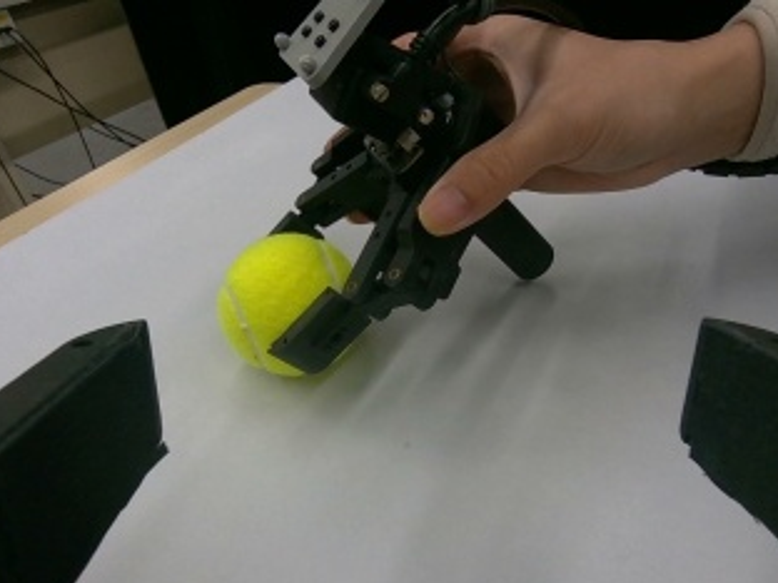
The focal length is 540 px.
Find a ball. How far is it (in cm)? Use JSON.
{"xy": [273, 292], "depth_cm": 23.3}
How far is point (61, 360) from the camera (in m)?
0.076
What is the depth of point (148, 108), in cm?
146.3
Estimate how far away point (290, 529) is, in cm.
20.7
